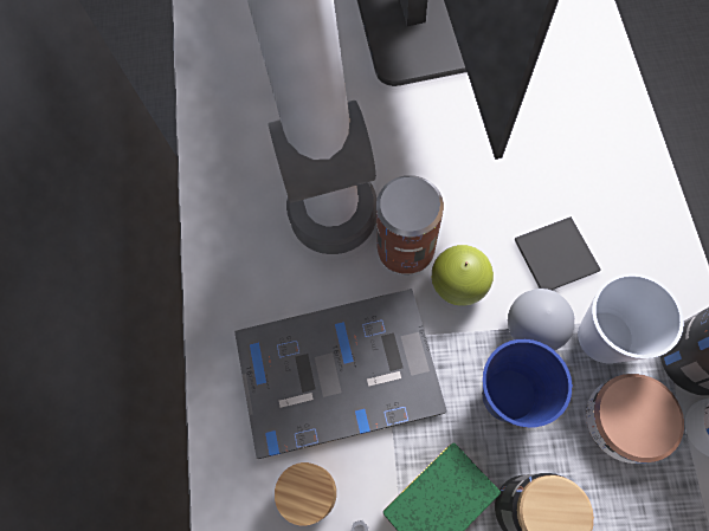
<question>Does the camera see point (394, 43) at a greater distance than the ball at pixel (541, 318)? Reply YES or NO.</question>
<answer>YES</answer>
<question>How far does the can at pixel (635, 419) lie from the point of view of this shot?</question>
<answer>611 millimeters</answer>
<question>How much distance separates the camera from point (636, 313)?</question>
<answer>651 millimeters</answer>
